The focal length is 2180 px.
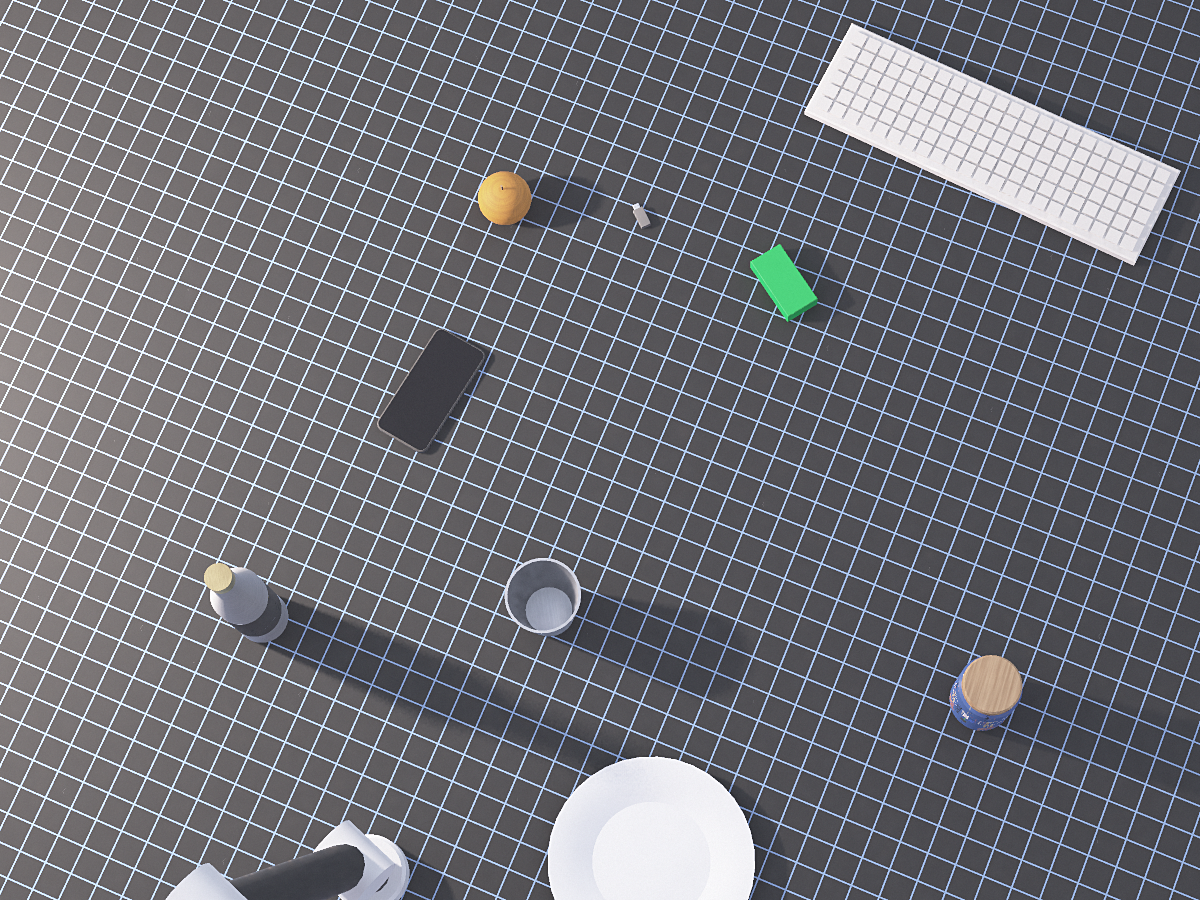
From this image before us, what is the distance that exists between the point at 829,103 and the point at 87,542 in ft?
3.379

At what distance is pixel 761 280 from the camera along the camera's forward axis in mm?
2588

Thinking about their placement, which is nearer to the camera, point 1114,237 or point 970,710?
point 970,710

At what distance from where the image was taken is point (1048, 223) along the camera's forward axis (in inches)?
101.86

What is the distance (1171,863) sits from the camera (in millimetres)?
2398

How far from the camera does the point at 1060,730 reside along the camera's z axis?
2443mm

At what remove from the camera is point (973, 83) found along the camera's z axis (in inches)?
103.75

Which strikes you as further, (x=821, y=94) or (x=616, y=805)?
(x=821, y=94)

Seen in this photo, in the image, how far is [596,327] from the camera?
259.6cm

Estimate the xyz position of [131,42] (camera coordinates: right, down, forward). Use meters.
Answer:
(-0.587, -0.511, 2.728)

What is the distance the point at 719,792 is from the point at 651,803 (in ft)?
0.256

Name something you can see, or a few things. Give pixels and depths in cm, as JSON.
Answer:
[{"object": "bottle", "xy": [246, 602], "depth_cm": 236.7}, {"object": "phone", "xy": [431, 390], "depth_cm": 257.9}]

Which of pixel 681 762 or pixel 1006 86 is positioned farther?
pixel 1006 86

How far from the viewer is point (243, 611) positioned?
2.374m

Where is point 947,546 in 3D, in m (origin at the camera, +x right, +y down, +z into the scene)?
(0.400, 0.111, 2.504)

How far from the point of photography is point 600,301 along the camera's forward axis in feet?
8.545

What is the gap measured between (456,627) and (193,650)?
30.7 centimetres

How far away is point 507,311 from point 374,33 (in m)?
0.406
